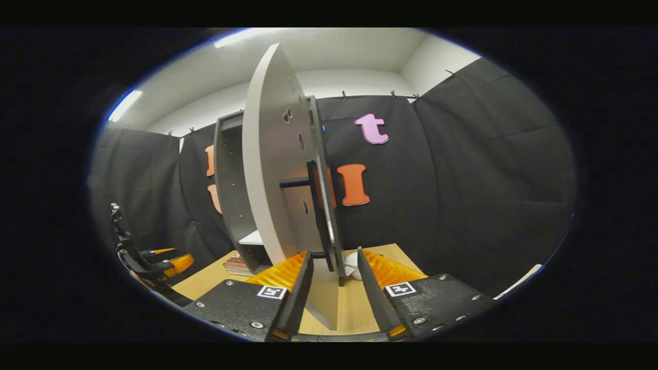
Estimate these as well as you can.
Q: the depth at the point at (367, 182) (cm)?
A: Looks like 91.3 cm.
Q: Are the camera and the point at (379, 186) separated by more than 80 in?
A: no
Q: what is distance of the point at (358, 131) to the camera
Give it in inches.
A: Around 34.8 in.
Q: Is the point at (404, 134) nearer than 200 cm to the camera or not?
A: yes
